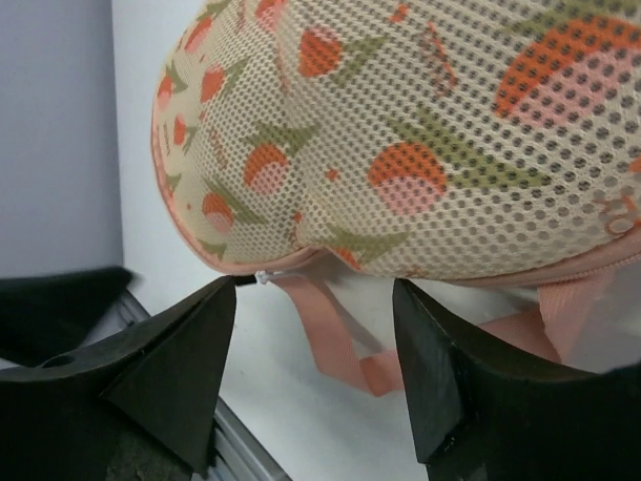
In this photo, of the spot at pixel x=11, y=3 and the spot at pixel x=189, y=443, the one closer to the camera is the spot at pixel x=189, y=443.
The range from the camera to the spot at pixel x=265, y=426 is 0.316 m.
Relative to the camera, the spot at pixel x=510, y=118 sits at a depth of 0.105 m.
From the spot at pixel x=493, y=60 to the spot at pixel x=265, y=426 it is 0.296 m.
